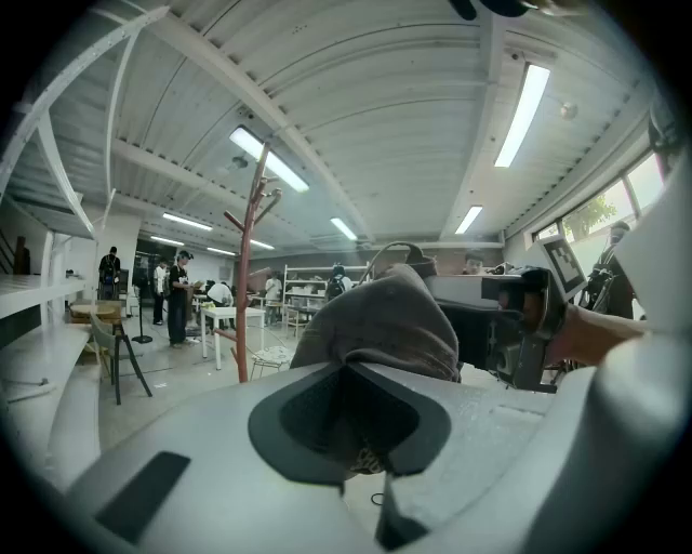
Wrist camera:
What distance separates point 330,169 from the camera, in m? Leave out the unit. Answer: 2.2
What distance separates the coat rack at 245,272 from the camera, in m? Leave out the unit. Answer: 0.5
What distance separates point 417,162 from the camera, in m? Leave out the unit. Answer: 1.9
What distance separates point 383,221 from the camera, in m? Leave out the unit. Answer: 3.9
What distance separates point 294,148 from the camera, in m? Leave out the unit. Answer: 1.6
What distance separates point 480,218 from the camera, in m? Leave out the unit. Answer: 3.0
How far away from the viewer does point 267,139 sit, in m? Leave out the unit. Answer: 1.6
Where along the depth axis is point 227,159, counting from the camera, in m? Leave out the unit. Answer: 1.8
